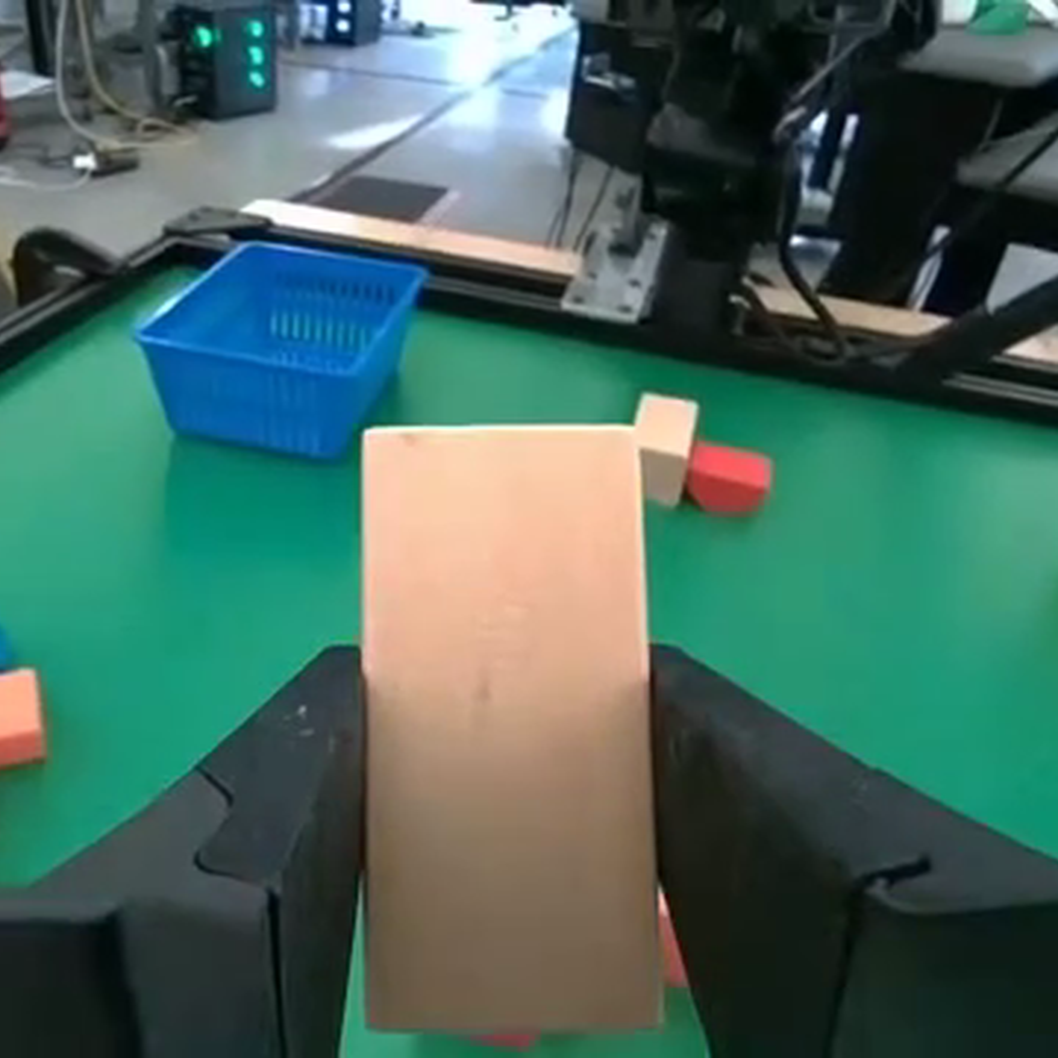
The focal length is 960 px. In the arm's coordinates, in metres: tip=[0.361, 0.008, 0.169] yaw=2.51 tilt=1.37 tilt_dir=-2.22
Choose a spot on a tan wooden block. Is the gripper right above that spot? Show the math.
Tan wooden block: at (506, 706)
Spot straight below the gripper: (495, 703)
Gap right in the picture ≈ 0.000 m
Gap up in the picture ≈ -0.010 m
Picture right, in the arm's axes = (cos(yaw), sin(yaw)) = (cos(2.51), sin(2.51)) = (-0.807, 0.590)
Picture up, in the arm's axes = (-sin(yaw), cos(yaw)) = (-0.590, -0.807)
Move = gap right · picture right + gap up · picture up = 0.000 · (-0.807, 0.590) + (-0.010) · (-0.590, -0.807) = (0.006, 0.008) m
New position = tip + move = (0.361, 0.008) + (0.006, 0.008) = (0.367, 0.016) m
Distance to move = √(0.006² + 0.008²) = 0.010 m
Lined up (within 0.02 m)? 0.010 < 0.02, so yes
